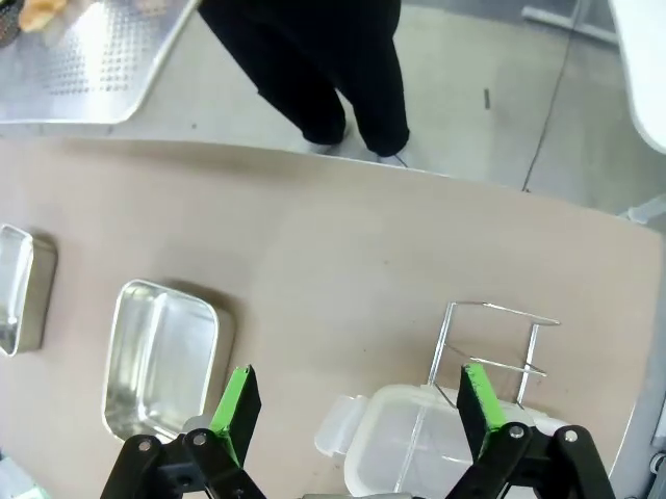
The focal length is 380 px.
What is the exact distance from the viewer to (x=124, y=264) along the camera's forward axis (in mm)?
419

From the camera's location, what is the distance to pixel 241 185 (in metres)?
0.398

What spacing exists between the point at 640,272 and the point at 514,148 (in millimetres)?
1028

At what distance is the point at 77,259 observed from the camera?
0.440 meters

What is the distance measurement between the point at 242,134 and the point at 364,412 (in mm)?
1400

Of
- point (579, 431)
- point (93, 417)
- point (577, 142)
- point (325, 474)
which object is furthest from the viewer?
point (577, 142)

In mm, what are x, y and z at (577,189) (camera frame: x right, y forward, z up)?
(868, 1126, 244)

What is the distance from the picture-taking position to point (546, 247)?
322 millimetres

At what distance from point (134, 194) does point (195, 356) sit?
21.9 centimetres

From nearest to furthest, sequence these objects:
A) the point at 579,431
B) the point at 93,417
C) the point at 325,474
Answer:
the point at 579,431, the point at 325,474, the point at 93,417

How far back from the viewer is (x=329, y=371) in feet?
1.149

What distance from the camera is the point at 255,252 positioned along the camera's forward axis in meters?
0.384

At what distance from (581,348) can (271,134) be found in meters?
1.357

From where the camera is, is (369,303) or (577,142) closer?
(369,303)

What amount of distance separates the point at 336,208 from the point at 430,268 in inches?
4.30

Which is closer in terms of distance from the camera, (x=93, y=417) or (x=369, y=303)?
(x=369, y=303)

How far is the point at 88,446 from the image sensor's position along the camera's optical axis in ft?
1.319

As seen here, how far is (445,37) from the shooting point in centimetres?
128.2

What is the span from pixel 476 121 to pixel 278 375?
1201 millimetres

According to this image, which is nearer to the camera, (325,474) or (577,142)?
(325,474)

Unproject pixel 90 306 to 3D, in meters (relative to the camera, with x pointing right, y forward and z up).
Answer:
(-0.321, 0.425, -0.063)

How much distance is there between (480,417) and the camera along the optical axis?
103mm

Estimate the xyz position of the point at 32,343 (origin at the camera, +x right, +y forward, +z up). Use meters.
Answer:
(-0.451, 0.428, -0.128)
